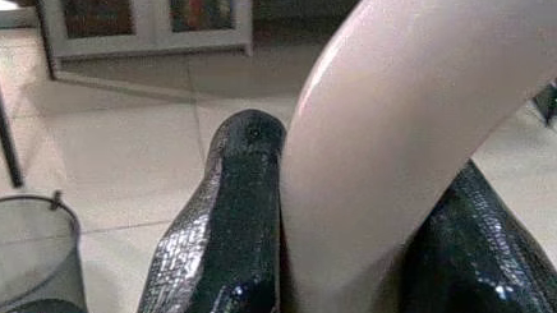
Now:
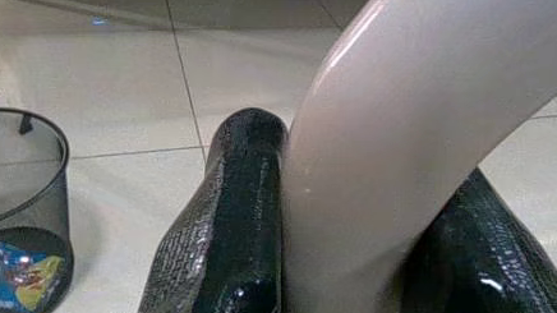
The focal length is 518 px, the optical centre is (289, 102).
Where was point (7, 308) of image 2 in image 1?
out of view
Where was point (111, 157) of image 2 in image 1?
[132, 229]
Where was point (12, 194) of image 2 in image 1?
[40, 269]
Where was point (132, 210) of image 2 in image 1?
hidden
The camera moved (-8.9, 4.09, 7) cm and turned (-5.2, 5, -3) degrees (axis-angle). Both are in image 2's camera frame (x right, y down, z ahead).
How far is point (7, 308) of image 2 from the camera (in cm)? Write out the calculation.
Match in image 1: out of view, so can't triangulate
Depth by eye: about 68.0 cm
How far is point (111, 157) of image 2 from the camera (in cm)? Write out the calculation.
Match in image 1: (132, 229)
Lens distortion: small
With the camera's turn undone = (132, 229) rotated by (5.2, -5, 3) degrees = (79, 174)
Shift in x = 79 - 111 = -32 px
Pixels from centre = 79 - 289 = -210 px
Depth = (focal length * move right - pixels from centre * move ahead) / shift = (518 * (-8.9) - (-210) * 7) / (-32) = (-4610.2 - (-1470)) / (-32) = -3140.2 / (-32) = 98.1 cm
